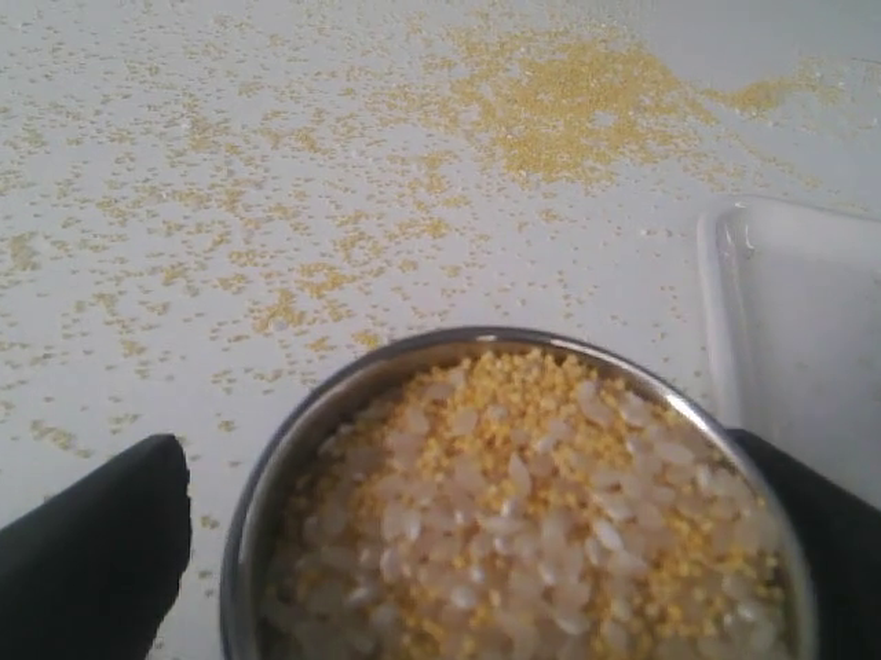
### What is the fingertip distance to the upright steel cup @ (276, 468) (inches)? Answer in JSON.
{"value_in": 1.6}

